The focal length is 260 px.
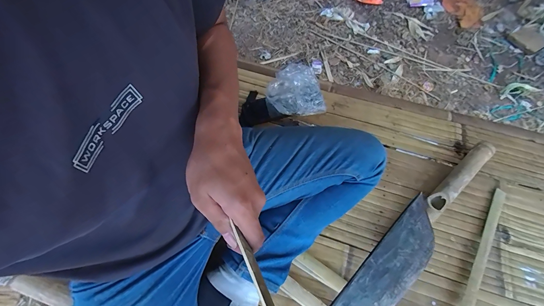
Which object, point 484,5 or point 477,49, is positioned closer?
point 477,49

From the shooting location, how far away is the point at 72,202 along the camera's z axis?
0.696 ft

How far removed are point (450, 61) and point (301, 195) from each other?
1857mm

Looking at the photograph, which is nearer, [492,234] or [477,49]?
[492,234]

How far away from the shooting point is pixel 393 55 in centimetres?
174.7

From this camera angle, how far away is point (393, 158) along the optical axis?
69.7 cm

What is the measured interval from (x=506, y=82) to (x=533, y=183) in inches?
54.91

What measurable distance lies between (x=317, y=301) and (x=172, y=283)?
0.282 meters

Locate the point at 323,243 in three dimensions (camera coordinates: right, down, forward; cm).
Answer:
(11.7, 20.8, 59.7)

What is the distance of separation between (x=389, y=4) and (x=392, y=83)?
2.721 ft

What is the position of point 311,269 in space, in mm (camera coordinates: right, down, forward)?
(84, 247, 556)

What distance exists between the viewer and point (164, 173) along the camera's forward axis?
0.989ft

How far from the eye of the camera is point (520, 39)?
1732 mm

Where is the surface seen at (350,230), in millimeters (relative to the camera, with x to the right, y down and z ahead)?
(184, 181, 613)

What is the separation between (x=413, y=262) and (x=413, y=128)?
0.630 metres

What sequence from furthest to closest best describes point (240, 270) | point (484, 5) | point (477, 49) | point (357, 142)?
point (484, 5) > point (477, 49) > point (357, 142) > point (240, 270)

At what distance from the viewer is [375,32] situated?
6.102 feet

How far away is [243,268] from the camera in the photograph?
1.602ft

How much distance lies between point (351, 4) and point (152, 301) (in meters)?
2.205

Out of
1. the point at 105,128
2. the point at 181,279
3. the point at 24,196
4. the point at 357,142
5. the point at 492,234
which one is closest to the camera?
the point at 24,196

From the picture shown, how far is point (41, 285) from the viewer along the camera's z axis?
1.737ft

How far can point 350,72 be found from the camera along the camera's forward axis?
1706 mm

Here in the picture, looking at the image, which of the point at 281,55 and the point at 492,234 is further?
the point at 281,55
